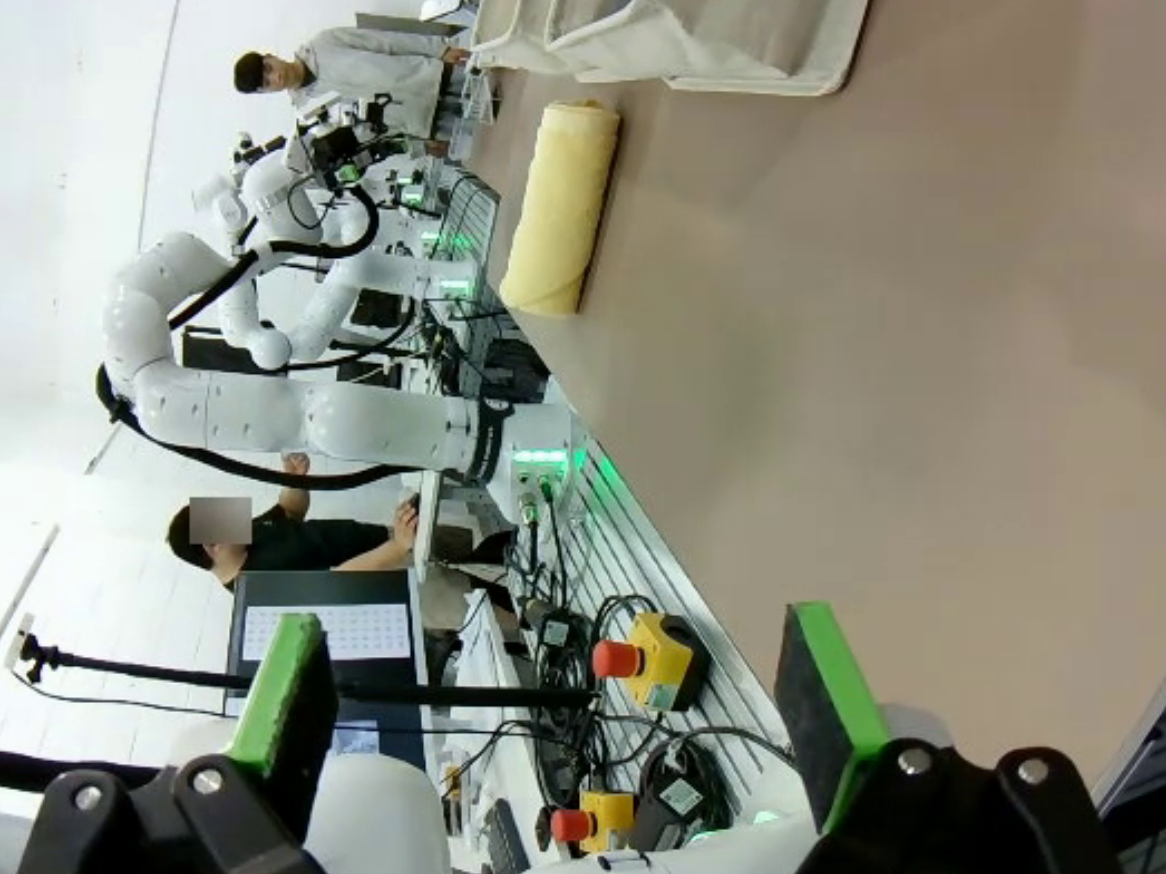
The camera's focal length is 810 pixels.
Prompt: What is the longest measurement of the yellow roll at (560, 208)? Tell me briefly.
Response: About 21.6 cm.

Prompt: Width across the yellow roll at (560, 208), please. Tell me briefly.
Response: About 7.7 cm across.

